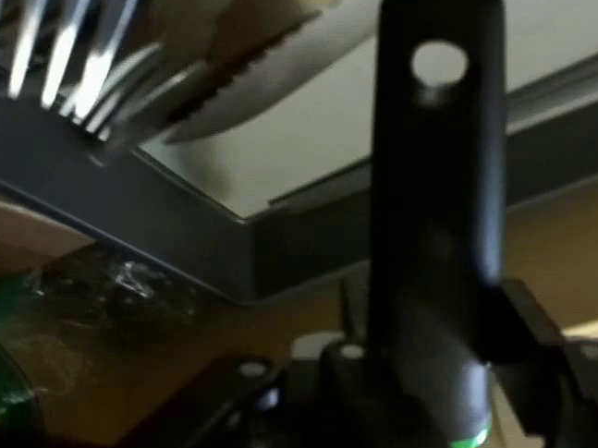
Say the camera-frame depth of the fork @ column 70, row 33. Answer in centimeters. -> 20 centimeters
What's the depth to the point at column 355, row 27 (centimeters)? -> 22 centimeters
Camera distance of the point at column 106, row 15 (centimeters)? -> 20 centimeters
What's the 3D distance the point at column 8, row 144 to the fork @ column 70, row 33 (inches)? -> 2 inches
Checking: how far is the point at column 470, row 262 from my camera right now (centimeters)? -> 14 centimeters
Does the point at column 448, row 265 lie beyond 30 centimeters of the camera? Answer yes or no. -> no
